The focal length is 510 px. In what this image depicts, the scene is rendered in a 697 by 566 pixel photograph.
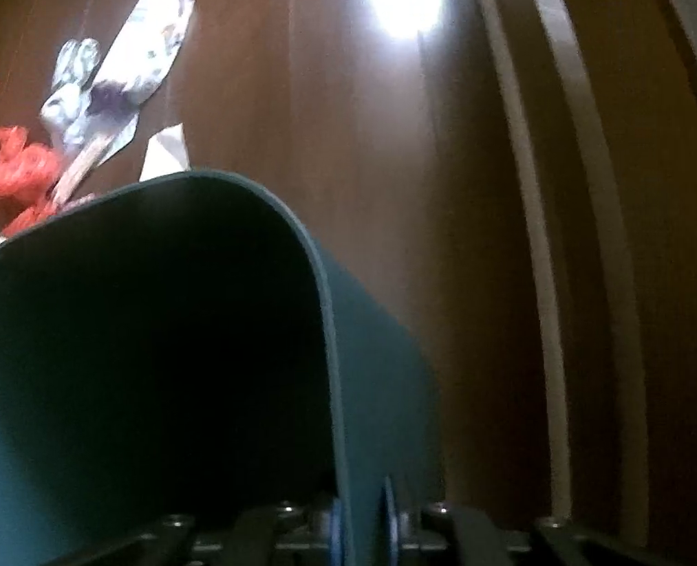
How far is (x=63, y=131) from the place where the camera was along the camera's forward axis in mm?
494

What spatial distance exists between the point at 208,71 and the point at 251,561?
569 millimetres

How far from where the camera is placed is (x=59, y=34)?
583 millimetres

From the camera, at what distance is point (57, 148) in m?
0.499

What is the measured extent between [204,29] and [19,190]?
11.15 inches

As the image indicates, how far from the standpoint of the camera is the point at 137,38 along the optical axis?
49.6 cm

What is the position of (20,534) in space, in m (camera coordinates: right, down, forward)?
(-0.139, 0.095, 0.158)

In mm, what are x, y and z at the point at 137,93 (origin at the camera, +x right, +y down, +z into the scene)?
(-231, -218, 503)

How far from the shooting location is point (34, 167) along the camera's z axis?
0.473 metres

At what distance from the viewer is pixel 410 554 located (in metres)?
0.091

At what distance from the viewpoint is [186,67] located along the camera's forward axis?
1.774 feet

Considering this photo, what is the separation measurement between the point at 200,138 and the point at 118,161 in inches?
3.80

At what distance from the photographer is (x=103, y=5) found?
58.9 centimetres

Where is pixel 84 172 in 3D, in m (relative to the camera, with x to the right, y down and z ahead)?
(-0.287, -0.132, 0.497)

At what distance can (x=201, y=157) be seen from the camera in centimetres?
50.6
